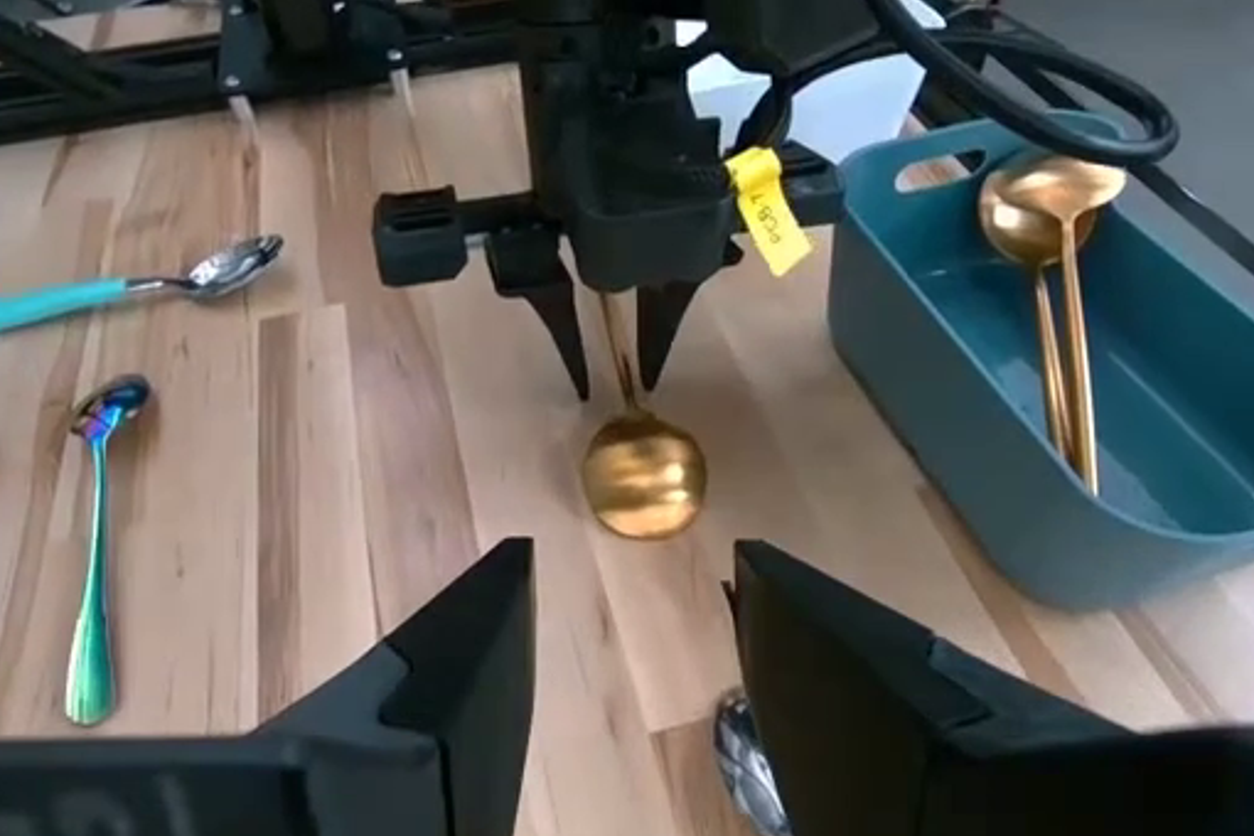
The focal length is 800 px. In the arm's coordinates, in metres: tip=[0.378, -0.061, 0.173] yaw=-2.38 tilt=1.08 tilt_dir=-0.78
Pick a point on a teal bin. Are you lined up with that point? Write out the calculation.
Teal bin: pixel (1218, 409)
Where the gripper would land if lowered vertically: below the picture
Error right in the picture ≈ 0.249 m
Error up in the picture ≈ 0.162 m
Picture right, in the arm's axes = (cos(yaw), sin(yaw)) = (cos(-2.38), sin(-2.38)) = (-0.724, -0.690)
Picture up, in the arm's axes = (-sin(yaw), cos(yaw)) = (0.690, -0.724)
Move = error right * picture right + error up * picture up = 0.249 * (-0.724, -0.690) + 0.162 * (0.690, -0.724) = (-0.068, -0.289) m
New position = tip + move = (0.378, -0.061) + (-0.068, -0.289) = (0.310, -0.350) m
Distance to move = sqrt((-0.068)^2 + (-0.289)^2) = 0.297 m
Lined up (within 0.02 m)? 0.297 >= 0.02, so no
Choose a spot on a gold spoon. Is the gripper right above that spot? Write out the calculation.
Gold spoon: pixel (642, 470)
Where the gripper would land if lowered vertically: below the picture
Error right in the picture ≈ 0.011 m
Error up in the picture ≈ 0.140 m
Picture right, in the arm's axes = (cos(yaw), sin(yaw)) = (cos(-2.38), sin(-2.38)) = (-0.724, -0.690)
Picture up, in the arm's axes = (-sin(yaw), cos(yaw)) = (0.690, -0.724)
Move = error right * picture right + error up * picture up = 0.011 * (-0.724, -0.690) + 0.140 * (0.690, -0.724) = (0.089, -0.109) m
New position = tip + move = (0.378, -0.061) + (0.089, -0.109) = (0.467, -0.170) m
Distance to move = sqrt(0.089^2 + (-0.109)^2) = 0.141 m
Lined up (within 0.02 m)? 0.141 >= 0.02, so no
